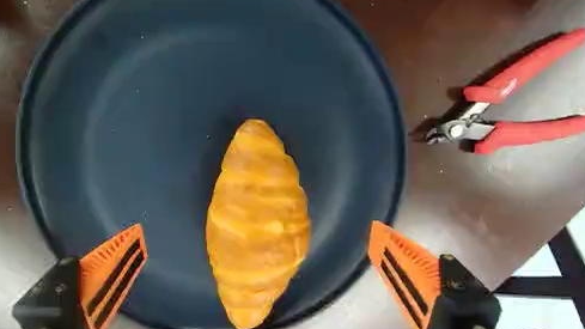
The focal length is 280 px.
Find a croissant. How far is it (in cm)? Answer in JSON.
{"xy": [257, 223], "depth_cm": 16.6}
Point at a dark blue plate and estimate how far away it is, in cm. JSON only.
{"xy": [127, 104], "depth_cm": 19.8}
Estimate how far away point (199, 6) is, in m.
0.180
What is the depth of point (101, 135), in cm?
20.1
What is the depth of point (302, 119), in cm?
20.1
